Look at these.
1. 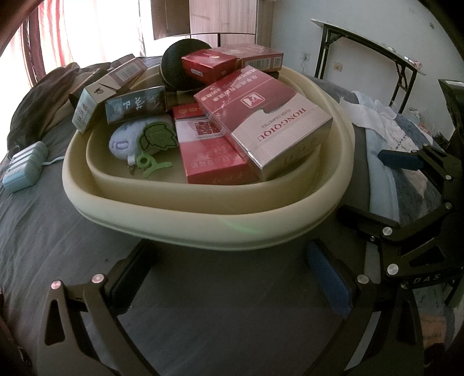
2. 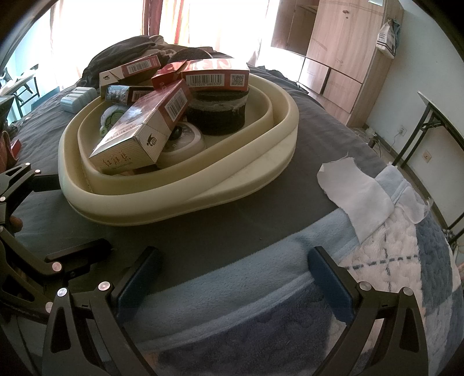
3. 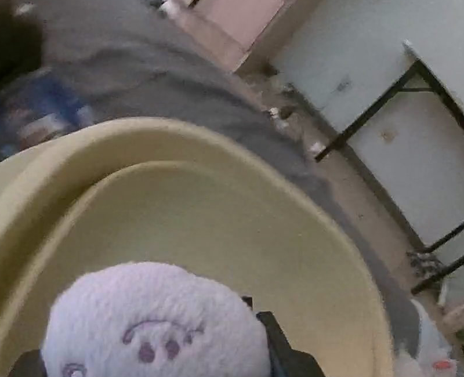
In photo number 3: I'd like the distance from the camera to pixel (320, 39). 1796 mm
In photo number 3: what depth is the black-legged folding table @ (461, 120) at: 1363 mm
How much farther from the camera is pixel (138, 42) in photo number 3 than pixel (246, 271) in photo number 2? 175 mm
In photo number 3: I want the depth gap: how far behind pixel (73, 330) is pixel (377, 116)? 1753 mm
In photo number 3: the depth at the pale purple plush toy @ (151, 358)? 69 mm
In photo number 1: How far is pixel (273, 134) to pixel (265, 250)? 70 mm
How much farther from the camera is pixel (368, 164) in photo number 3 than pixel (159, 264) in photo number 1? 1822 mm
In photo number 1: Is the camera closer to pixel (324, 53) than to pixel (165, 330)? Nope
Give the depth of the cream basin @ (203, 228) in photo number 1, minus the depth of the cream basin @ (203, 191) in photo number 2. -36 mm
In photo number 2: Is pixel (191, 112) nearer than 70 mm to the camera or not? Nope
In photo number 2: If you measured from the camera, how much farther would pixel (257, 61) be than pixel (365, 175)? 1486 mm
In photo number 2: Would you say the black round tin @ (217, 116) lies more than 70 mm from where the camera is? Yep
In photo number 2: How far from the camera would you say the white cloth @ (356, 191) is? 150 mm
